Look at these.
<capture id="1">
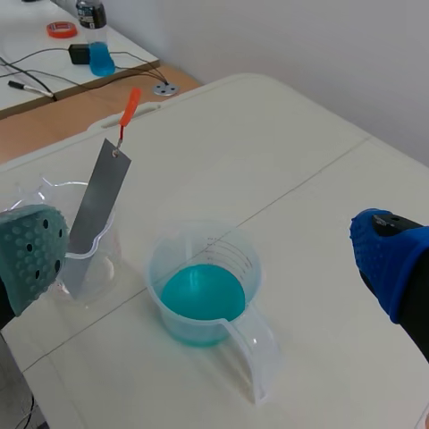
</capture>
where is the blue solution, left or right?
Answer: Left.
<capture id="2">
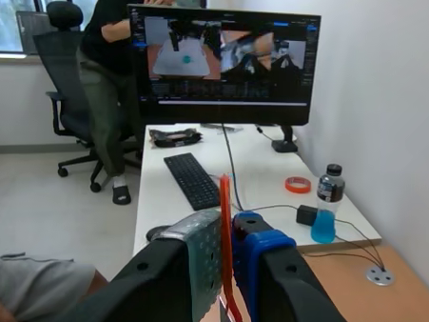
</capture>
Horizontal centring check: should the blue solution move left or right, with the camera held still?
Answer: Left.
